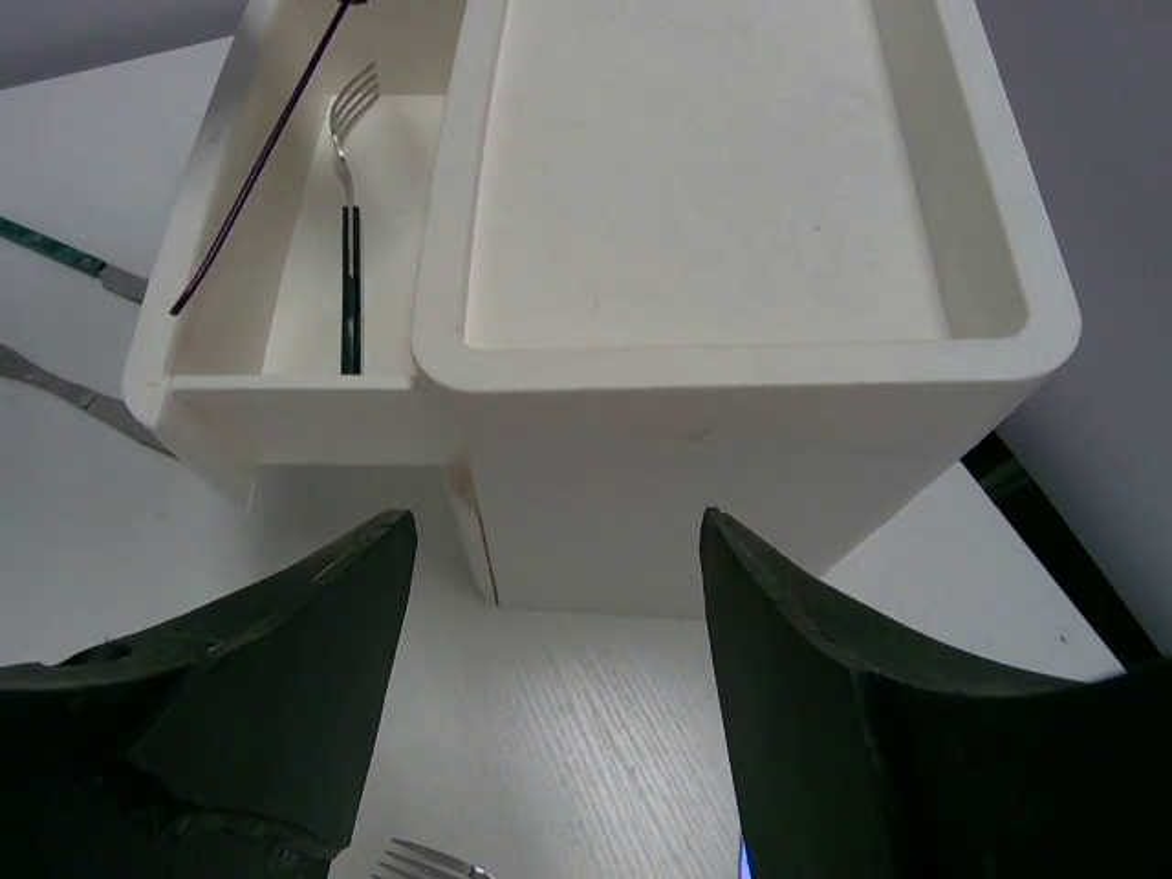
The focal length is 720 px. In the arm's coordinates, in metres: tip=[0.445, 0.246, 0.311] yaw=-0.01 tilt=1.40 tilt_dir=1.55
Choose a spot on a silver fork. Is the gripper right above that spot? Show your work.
Silver fork: pixel (356, 99)
Going straight down, the gripper lands at: (535, 733)
Offset right in the picture ~ -0.113 m
Offset up in the picture ~ 0.294 m
Picture right, in the arm's axes = (cos(yaw), sin(yaw)) = (cos(-0.01), sin(-0.01)) = (1.000, -0.010)
Picture up, in the arm's axes = (-sin(yaw), cos(yaw)) = (0.010, 1.000)
Move = offset right * picture right + offset up * picture up = -0.113 * (1.000, -0.010) + 0.294 * (0.010, 1.000) = (-0.110, 0.295) m
New position = tip + move = (0.445, 0.246) + (-0.110, 0.295) = (0.335, 0.541) m
Length of the move = sqrt((-0.110)**2 + 0.295**2) = 0.315 m
Lined up (within 0.02 m)? 0.315 >= 0.02, so no
